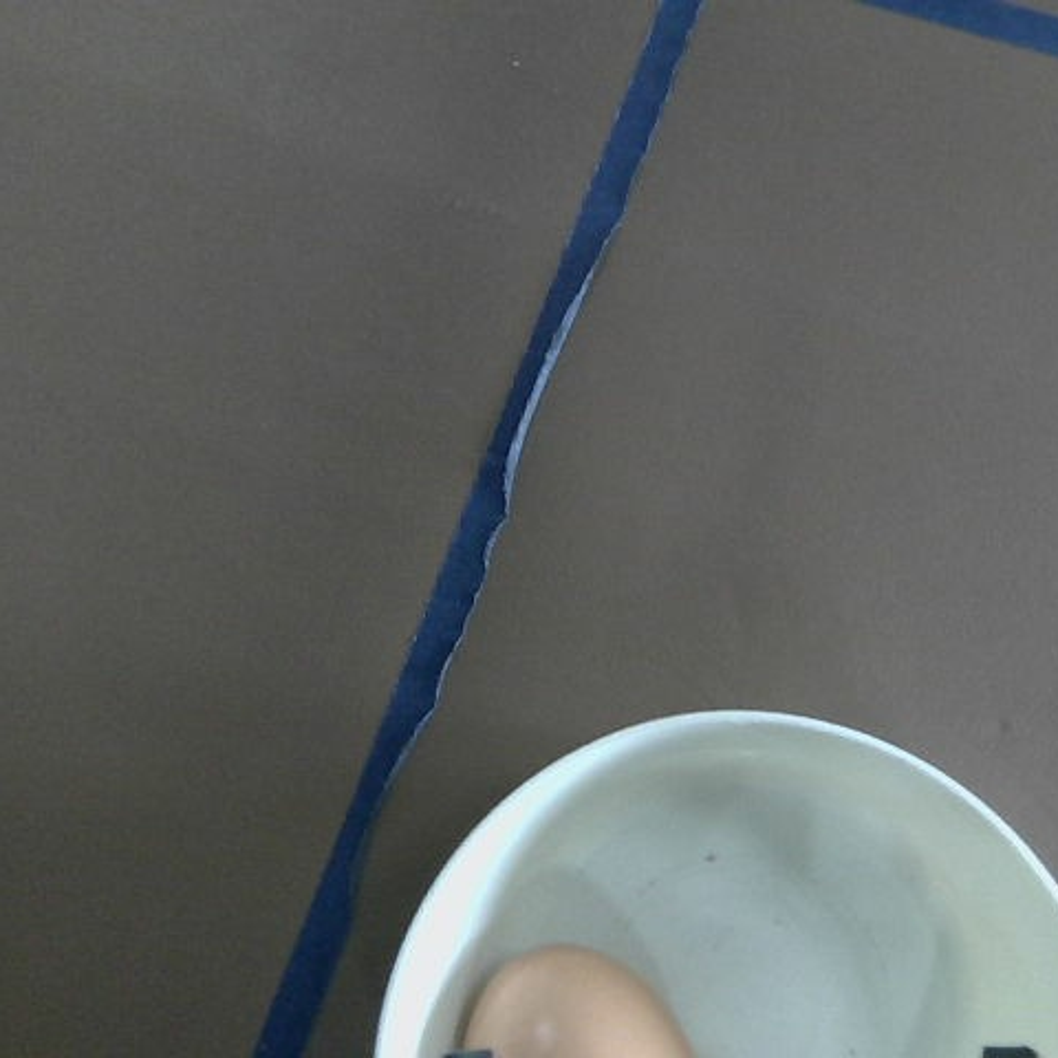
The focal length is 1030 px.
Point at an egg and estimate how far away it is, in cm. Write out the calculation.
Location: (563, 1001)
Opposite edges: (477, 1001), (660, 1001)
Apparent size = 660 - 477 = 183 px
Actual size ≈ 3.6 cm
Distance = focal length × actual size / apparent size = 1030 × 3.6 / 183 = 20.3 cm
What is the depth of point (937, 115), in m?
0.239
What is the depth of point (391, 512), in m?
0.231
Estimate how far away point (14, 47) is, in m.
0.255
